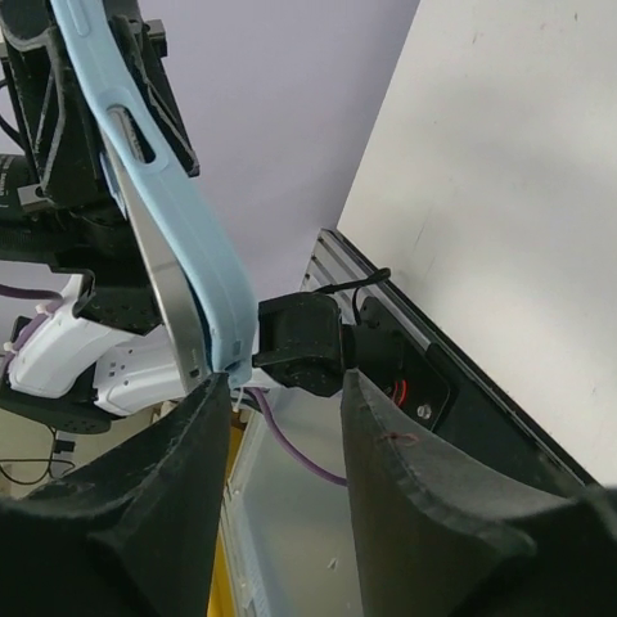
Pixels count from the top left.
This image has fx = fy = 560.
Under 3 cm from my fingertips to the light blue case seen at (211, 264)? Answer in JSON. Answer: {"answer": false}
